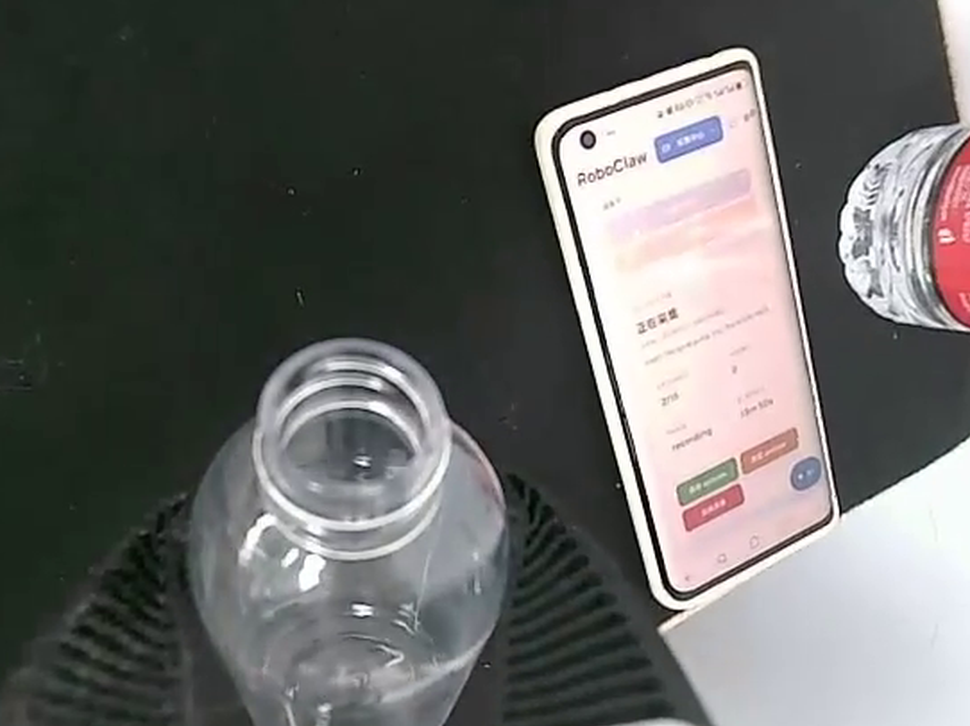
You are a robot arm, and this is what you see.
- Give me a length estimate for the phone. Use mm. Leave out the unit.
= 158
